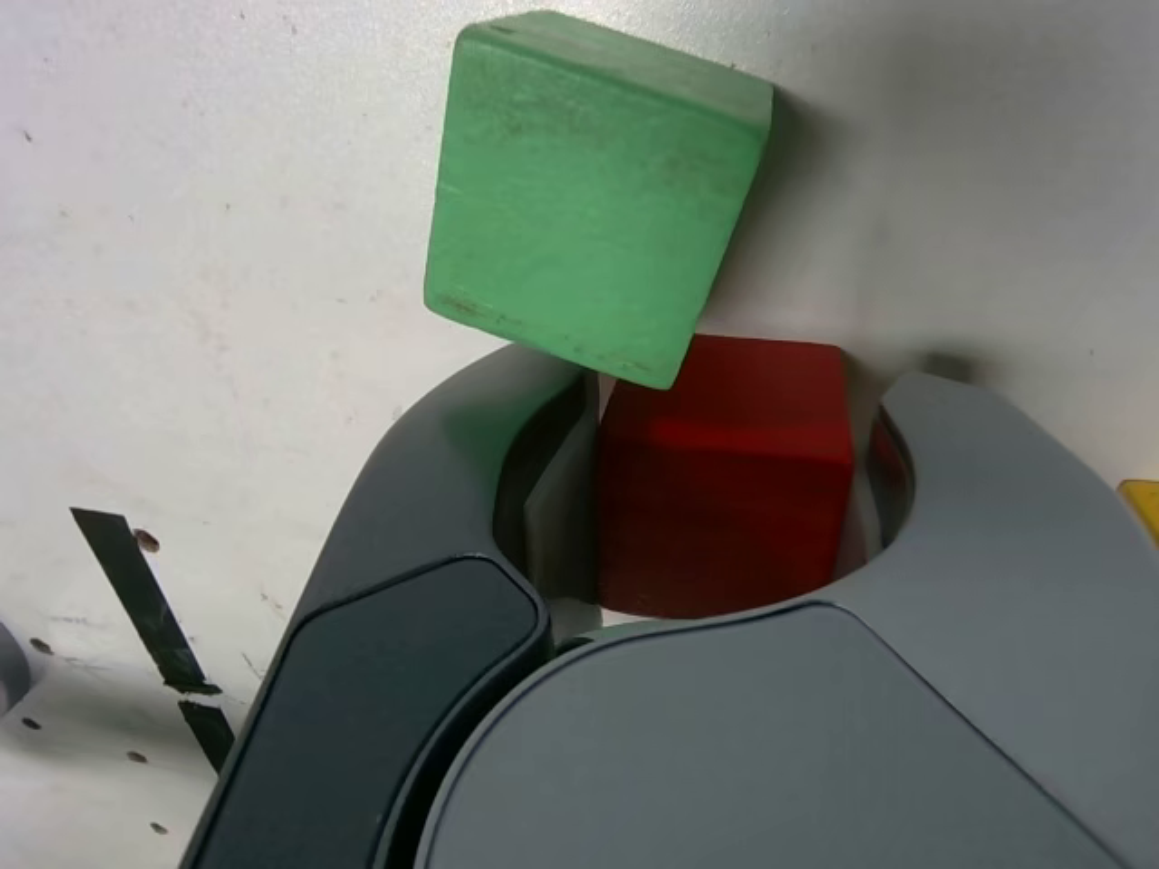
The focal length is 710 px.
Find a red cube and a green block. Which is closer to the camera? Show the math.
Red cube: pixel (721, 469), depth ≈ 10.9 cm
Green block: pixel (602, 149), depth ≈ 8.6 cm
Compare the depths: 8.6 < 10.9
Answer: green block
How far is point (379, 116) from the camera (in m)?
0.128
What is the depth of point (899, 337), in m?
0.131
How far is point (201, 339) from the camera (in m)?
0.167
